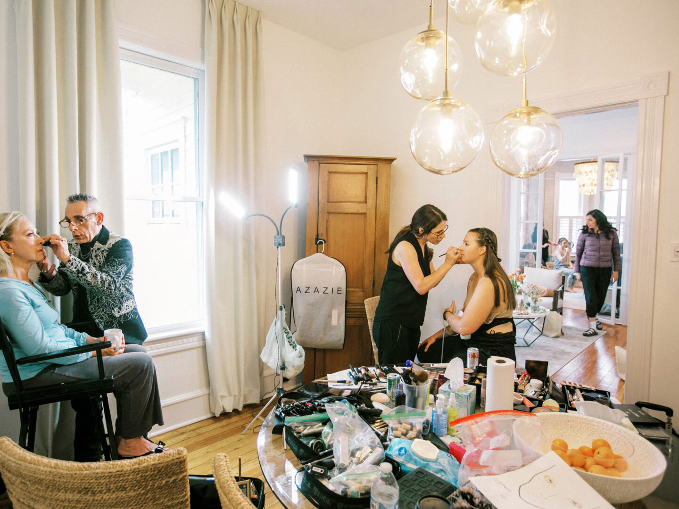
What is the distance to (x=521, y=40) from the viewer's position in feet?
3.53

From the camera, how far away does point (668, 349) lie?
2.26m

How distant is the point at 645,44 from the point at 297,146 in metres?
2.43

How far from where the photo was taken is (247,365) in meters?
3.15

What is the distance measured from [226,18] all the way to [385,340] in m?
2.53

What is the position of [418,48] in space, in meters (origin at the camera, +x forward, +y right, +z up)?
(1.34, 0.26, 0.68)

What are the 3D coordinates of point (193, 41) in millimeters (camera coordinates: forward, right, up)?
(2809, -1039, 1511)

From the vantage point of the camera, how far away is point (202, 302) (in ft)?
9.90

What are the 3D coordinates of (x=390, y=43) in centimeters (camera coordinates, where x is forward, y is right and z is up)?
(349, 44, 183)

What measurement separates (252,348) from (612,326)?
464 centimetres

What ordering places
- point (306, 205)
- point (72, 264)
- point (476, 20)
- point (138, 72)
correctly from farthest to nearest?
point (306, 205) → point (138, 72) → point (72, 264) → point (476, 20)

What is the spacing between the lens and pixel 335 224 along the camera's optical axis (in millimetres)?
3264

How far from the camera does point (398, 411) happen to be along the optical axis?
1418 millimetres

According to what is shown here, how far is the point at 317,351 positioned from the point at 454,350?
1.20m

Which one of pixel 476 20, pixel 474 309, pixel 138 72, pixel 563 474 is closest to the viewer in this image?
pixel 563 474

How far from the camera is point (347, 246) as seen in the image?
3271 mm

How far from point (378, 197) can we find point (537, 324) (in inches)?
111

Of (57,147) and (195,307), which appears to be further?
(195,307)

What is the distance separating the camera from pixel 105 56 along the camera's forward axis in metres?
2.36

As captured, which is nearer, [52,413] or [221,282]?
[52,413]

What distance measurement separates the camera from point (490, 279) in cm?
225

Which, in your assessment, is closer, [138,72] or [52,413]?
[52,413]

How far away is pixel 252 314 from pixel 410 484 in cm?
227
